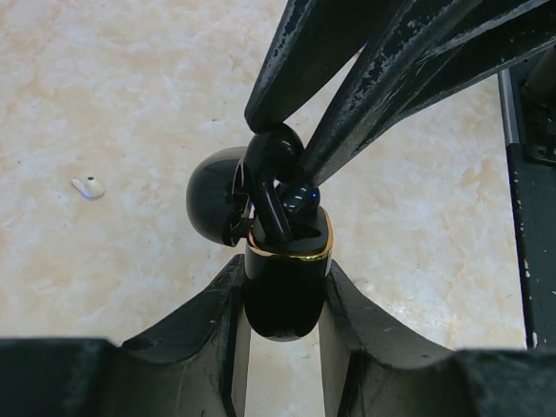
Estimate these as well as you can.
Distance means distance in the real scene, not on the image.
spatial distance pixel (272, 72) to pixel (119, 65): 40.5 centimeters
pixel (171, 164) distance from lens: 38.4 centimeters
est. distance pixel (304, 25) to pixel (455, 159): 37.7 centimeters
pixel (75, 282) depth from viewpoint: 32.2 centimeters
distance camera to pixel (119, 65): 44.0 centimeters
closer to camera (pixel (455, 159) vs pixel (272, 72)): pixel (272, 72)
